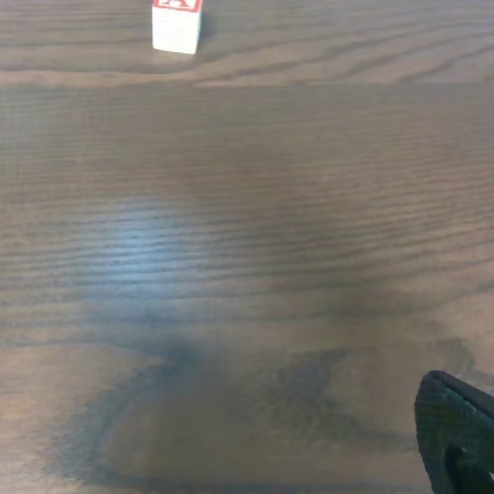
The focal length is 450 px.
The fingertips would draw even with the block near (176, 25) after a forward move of 10 inches.
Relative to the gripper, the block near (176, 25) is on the left.
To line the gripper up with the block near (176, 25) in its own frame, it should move 1 inch left and 3 inches up.
